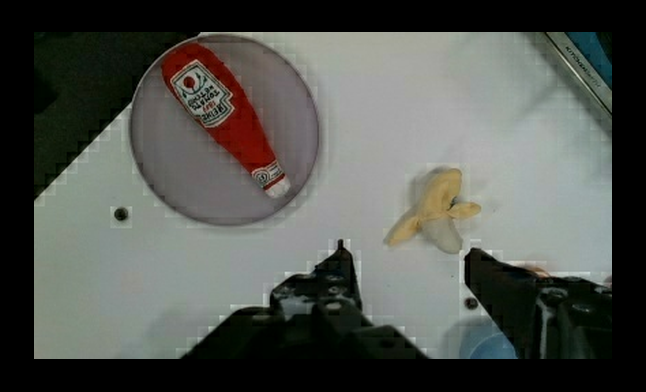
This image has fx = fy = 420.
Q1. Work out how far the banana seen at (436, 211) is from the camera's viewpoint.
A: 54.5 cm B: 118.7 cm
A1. A: 54.5 cm

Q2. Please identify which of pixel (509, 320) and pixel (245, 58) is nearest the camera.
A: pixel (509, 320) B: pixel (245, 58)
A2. A: pixel (509, 320)

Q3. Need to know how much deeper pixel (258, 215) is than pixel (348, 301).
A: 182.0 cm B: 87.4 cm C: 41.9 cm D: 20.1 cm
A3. C: 41.9 cm

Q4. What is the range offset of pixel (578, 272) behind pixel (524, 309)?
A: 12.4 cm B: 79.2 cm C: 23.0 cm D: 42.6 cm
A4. D: 42.6 cm

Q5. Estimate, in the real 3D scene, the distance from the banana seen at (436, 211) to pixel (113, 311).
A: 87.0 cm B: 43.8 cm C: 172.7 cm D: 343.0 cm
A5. B: 43.8 cm

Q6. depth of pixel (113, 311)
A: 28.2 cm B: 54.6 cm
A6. B: 54.6 cm

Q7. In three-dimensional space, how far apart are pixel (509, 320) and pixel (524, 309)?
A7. 1.0 cm

